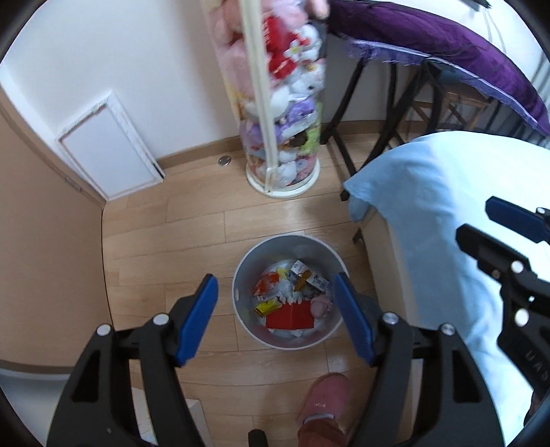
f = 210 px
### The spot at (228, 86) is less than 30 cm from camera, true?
no

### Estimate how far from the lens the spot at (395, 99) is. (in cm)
66.4

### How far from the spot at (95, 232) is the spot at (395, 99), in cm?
148.8

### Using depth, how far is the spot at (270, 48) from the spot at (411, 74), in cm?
61.4

